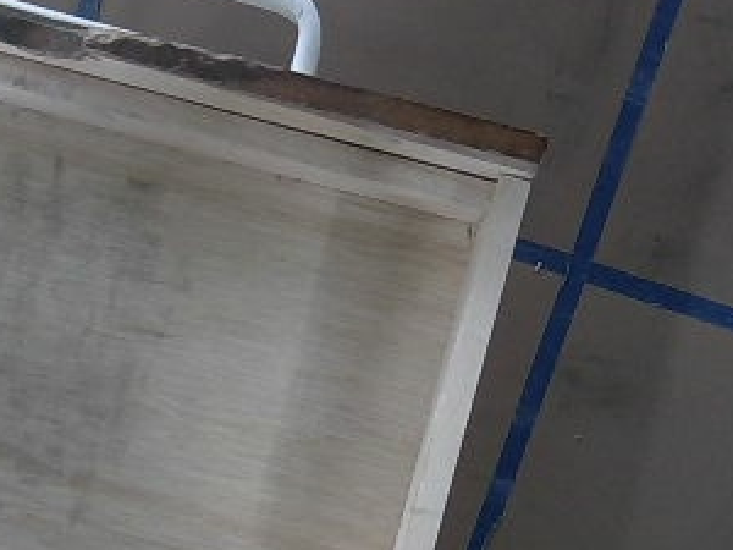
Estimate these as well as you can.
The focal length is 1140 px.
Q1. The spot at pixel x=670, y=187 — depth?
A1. Close to 49.9 centimetres.

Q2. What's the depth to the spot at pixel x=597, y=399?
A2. The spot at pixel x=597, y=399 sits about 50.2 centimetres away.

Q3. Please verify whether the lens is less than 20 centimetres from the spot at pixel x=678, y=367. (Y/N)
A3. N.

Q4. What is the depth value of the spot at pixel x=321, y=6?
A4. About 50.6 centimetres from the camera.

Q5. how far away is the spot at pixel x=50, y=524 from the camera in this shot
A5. Close to 38.7 centimetres.

